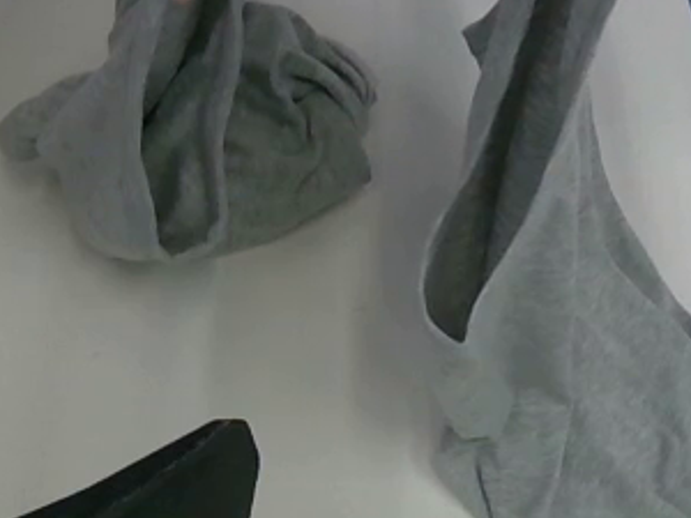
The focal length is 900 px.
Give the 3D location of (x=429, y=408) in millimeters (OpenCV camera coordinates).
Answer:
(44, 79, 470)

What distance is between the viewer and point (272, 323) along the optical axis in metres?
0.486

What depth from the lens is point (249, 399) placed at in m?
0.459

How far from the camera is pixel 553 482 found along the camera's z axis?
0.434m

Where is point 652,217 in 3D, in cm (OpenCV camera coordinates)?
(19.9, -2.8, 56.6)

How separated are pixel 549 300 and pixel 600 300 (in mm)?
150

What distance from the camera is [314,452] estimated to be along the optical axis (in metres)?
0.447

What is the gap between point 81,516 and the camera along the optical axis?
10.5cm

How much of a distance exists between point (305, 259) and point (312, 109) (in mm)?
81

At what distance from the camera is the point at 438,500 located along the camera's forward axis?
1.446 feet

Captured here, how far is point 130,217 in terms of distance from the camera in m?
0.411

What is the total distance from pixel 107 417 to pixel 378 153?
226mm

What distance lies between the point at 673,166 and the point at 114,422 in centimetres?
39.0

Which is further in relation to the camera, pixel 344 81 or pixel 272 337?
pixel 344 81

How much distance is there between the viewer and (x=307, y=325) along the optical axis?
1.598 feet

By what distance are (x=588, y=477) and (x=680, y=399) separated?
0.085 meters

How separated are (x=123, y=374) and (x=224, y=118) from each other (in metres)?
0.147

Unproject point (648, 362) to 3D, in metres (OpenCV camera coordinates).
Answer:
(0.173, 0.059, 0.496)

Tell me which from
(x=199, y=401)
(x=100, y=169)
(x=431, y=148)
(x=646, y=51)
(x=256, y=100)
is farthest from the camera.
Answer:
(x=646, y=51)

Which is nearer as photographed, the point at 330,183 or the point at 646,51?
the point at 330,183

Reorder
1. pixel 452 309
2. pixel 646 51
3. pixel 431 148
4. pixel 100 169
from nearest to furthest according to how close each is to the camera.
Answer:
1. pixel 452 309
2. pixel 100 169
3. pixel 431 148
4. pixel 646 51

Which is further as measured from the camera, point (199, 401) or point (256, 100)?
point (256, 100)

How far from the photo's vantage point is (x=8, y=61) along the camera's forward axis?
56.1 cm
